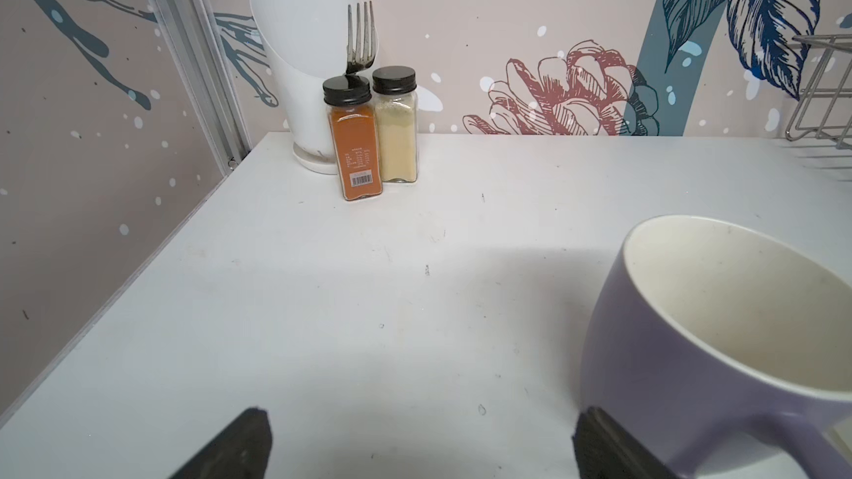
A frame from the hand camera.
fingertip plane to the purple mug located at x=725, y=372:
1 cm
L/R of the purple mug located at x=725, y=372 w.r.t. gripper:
right
